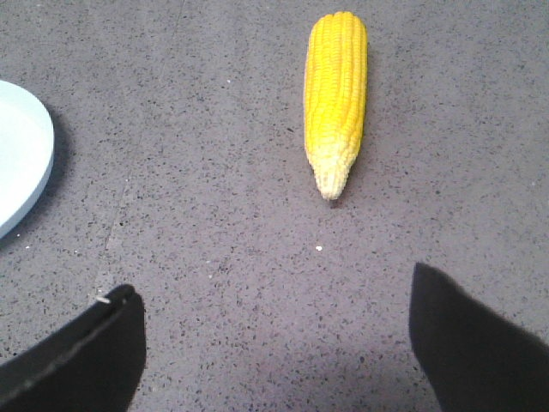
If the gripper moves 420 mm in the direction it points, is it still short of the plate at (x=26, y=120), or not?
Nope.

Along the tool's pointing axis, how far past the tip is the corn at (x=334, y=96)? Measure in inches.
Roughly 8.7 in.

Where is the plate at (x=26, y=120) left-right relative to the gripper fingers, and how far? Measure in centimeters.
20.4 cm left.

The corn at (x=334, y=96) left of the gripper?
Nope.

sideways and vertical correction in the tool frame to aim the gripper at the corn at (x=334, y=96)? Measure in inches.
1.6 in right, then 1.2 in up.

